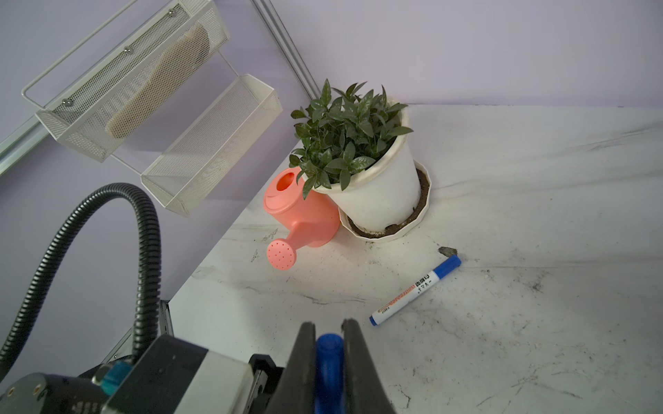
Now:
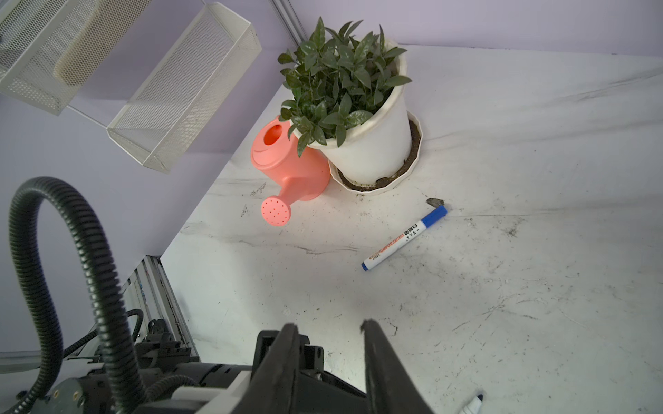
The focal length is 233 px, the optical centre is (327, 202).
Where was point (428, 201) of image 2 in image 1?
[440, 250]
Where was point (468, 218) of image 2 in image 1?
[485, 270]
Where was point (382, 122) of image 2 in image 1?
[386, 168]
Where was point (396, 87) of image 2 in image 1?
[398, 136]
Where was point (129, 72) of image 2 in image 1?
[167, 128]
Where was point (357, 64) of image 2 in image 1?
[360, 117]
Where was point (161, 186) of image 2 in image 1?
[180, 230]
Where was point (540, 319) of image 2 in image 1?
[586, 399]
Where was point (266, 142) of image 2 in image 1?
[279, 188]
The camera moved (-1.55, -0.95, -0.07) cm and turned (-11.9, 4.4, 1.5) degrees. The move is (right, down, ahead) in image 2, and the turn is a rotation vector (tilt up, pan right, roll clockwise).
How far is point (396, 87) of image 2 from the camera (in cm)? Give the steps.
Match in image 1: (398, 136)
Lens distortion: small, but non-square pixels can throw off triangulation
Estimated depth ≈ 25.8 cm
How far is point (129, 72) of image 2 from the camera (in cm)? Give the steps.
Match in image 1: (167, 128)
Lens distortion: small, but non-square pixels can throw off triangulation
Estimated depth ≈ 46.3 cm
